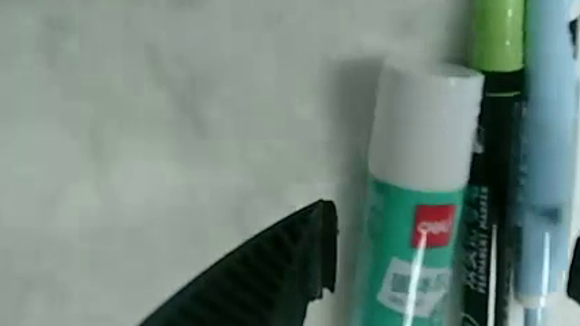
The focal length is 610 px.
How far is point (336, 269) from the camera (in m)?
0.144
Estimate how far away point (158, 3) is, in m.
0.133
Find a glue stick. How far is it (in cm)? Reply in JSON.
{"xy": [420, 152], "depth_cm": 13.1}
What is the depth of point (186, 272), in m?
0.149
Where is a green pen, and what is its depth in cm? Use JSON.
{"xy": [489, 245], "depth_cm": 14.9}
